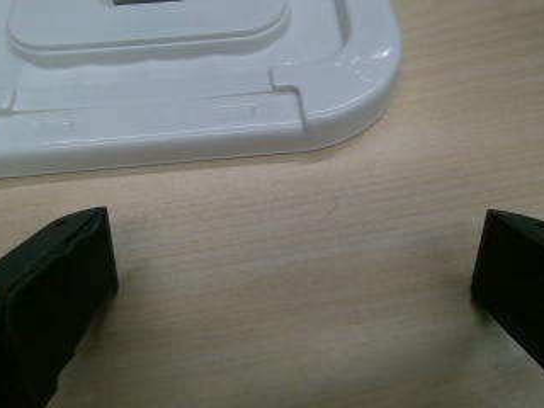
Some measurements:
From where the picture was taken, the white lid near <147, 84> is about 12cm away.
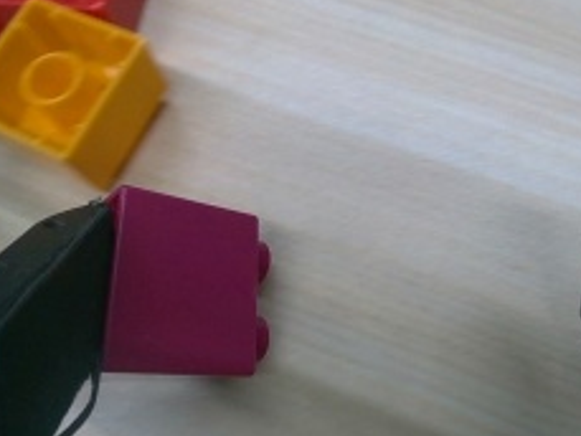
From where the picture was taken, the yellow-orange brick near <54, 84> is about 12cm away.
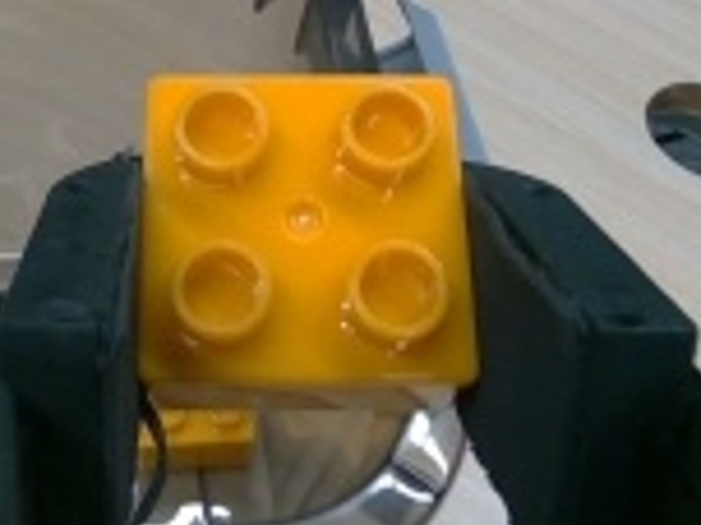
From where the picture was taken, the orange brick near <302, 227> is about 10cm away.
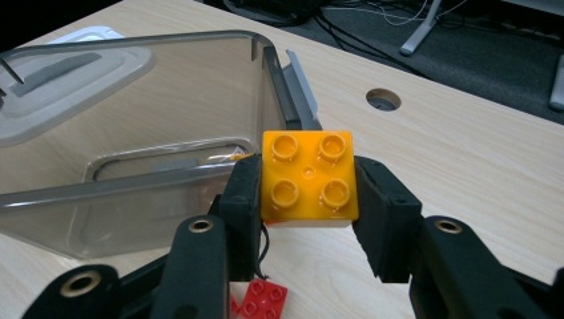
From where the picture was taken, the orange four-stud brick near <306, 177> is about 10cm away.
